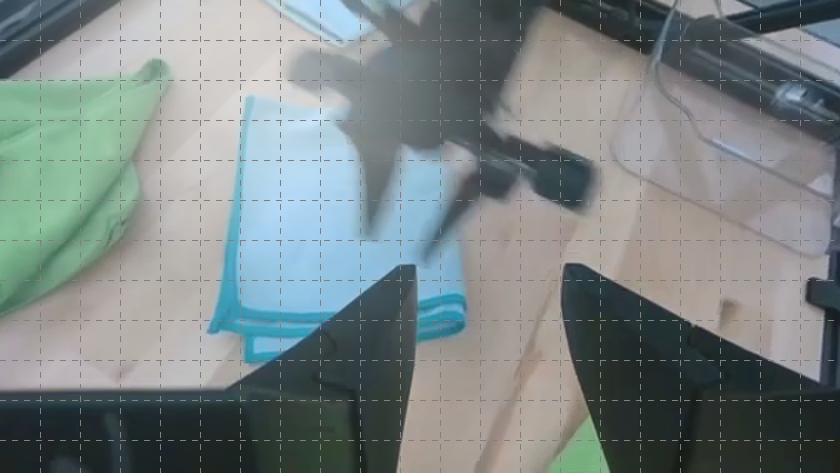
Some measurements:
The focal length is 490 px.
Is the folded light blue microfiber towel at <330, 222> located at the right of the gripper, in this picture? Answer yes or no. no
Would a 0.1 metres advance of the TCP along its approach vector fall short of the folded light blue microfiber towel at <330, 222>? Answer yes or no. yes
